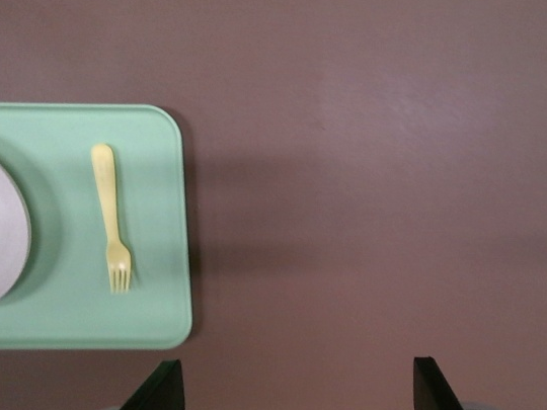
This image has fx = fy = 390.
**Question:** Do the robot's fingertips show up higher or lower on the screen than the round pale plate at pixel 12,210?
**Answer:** lower

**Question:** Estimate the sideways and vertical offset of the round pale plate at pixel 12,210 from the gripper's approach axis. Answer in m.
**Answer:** left by 0.318m, up by 0.043m

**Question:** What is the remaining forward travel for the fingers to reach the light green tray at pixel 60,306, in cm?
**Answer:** about 26.9cm

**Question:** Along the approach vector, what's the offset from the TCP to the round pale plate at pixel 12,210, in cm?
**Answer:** about 25.7cm

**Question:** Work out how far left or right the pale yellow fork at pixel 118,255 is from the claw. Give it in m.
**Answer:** left by 0.212m

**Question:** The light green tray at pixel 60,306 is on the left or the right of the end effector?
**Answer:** left

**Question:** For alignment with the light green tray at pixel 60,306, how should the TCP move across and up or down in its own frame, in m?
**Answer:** left by 0.284m, down by 0.067m

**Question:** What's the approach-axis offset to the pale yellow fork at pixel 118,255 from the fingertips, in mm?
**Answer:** about 263mm

